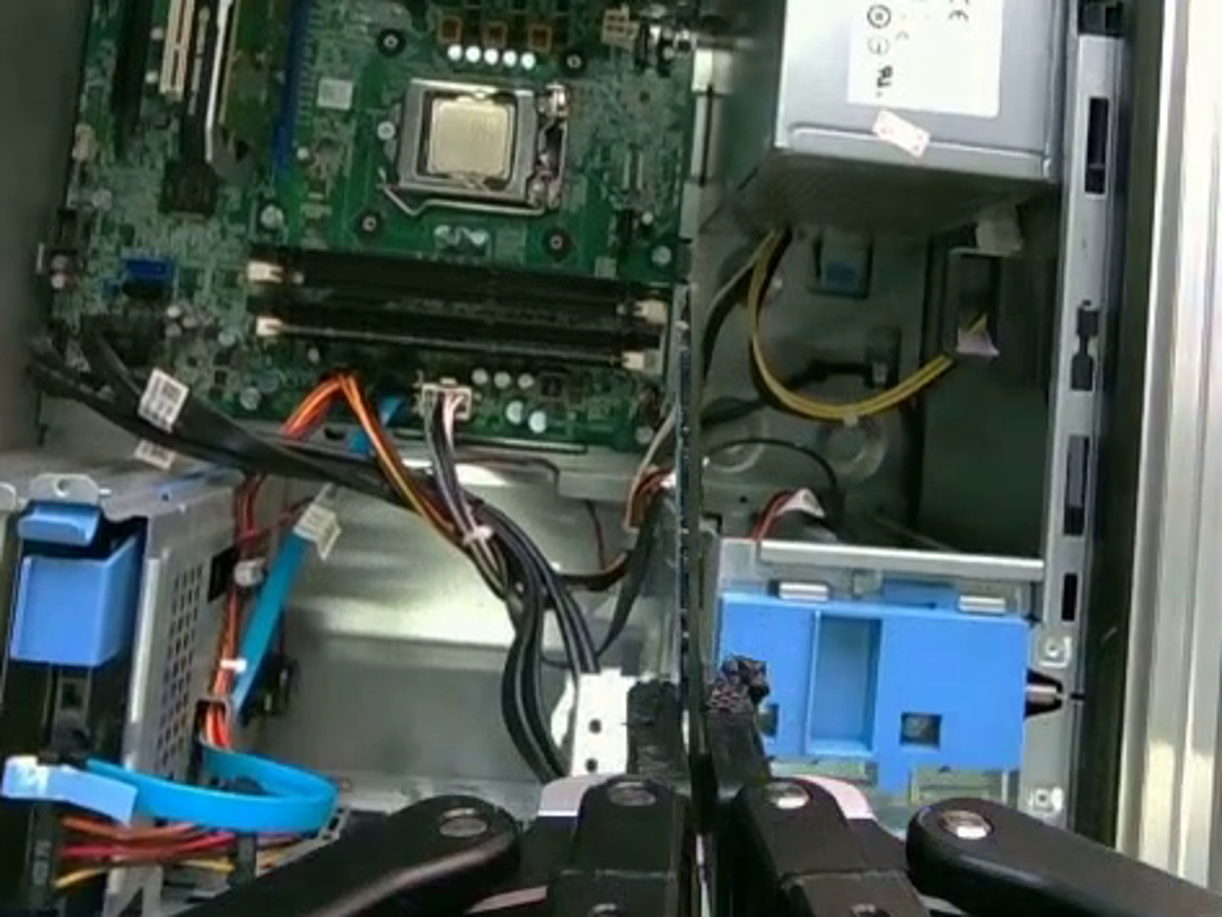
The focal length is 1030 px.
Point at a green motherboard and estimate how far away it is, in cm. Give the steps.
Location: (384, 146)
Opposite edges: (87, 67), (687, 164)
Span in the image = √((687 - 87)² + (164 - 67)²) = 608 px
Physical span ≈ 24.4 cm
Depth = focal length · physical span / span in the image = 1030 · 24.4 / 608 = 41.3 cm
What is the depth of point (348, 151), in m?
0.41
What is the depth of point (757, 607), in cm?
26.0
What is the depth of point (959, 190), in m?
0.31
